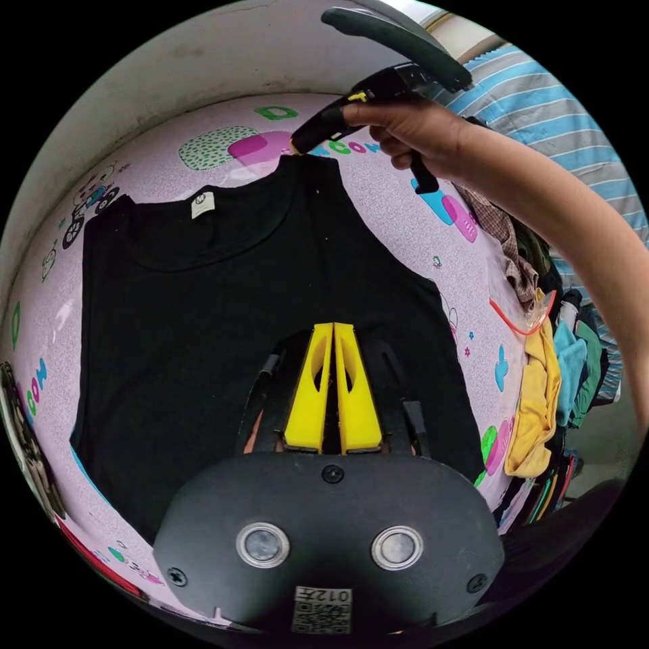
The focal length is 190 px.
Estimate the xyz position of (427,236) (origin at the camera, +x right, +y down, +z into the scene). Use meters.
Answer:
(0.173, -0.162, 0.285)

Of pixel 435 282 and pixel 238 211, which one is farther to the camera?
pixel 435 282

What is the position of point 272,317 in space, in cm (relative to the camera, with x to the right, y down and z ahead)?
(-5.2, -1.2, 17.5)

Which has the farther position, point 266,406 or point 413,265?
point 413,265

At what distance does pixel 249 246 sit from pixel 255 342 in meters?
0.100

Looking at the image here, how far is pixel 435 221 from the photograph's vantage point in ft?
1.004

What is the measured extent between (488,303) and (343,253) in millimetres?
354

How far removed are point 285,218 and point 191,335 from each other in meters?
0.161

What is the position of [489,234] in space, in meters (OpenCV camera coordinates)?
(0.465, -0.275, 0.391)

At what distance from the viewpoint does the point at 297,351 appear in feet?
0.324

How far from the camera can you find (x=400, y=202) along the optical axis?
10.97 inches

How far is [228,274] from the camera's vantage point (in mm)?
167

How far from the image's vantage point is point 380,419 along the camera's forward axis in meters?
0.068

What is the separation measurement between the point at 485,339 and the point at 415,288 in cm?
21.9

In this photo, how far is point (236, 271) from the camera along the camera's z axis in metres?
0.170

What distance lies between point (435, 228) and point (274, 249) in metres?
0.301

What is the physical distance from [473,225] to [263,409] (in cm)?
60.5

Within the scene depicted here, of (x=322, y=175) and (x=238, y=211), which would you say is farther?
(x=322, y=175)

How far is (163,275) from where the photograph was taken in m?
0.144

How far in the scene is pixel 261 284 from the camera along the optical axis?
0.177m

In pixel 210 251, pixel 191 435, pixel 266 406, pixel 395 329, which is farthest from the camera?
pixel 395 329

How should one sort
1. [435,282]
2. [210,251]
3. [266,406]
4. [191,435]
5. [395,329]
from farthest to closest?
[435,282] > [395,329] > [210,251] > [191,435] > [266,406]

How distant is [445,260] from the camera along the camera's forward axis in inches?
11.46
